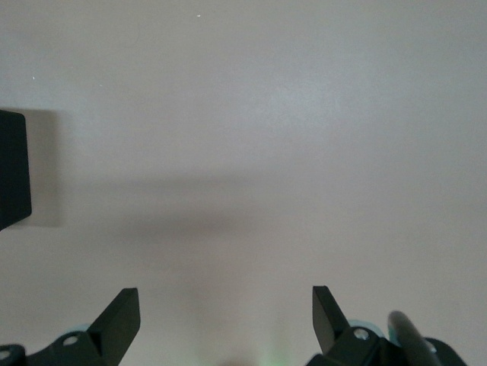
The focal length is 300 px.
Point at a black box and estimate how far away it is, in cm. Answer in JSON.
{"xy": [16, 206], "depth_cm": 58.6}
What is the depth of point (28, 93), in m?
0.60
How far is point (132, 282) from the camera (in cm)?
66.9
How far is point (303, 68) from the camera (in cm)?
57.8
